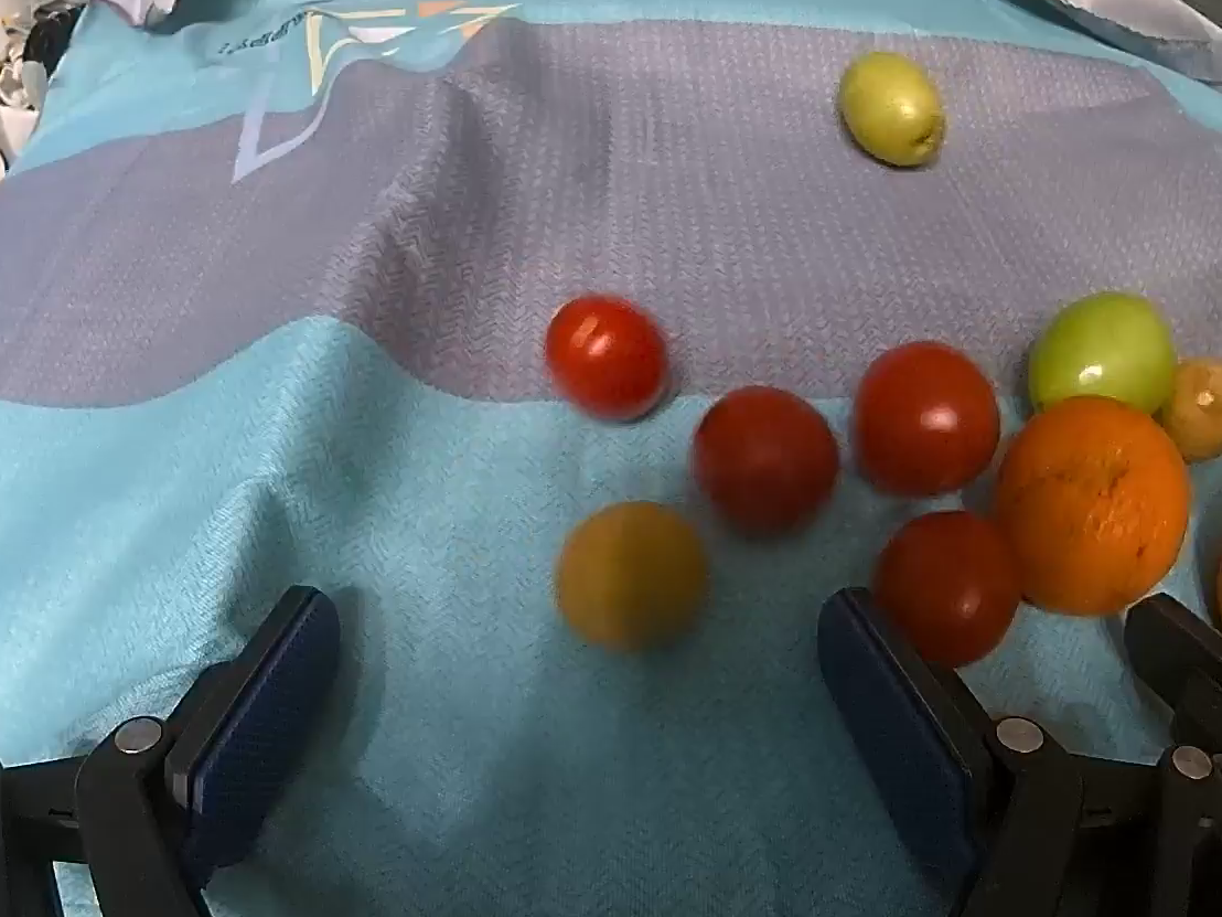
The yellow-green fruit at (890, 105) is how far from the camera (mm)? 182 mm
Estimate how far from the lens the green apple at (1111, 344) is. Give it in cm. 11.6 cm
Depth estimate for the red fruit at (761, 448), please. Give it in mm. 120 mm
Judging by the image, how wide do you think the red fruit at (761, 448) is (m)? 0.026 m
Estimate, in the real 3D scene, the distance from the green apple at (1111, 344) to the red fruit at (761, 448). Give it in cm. 8.7 cm
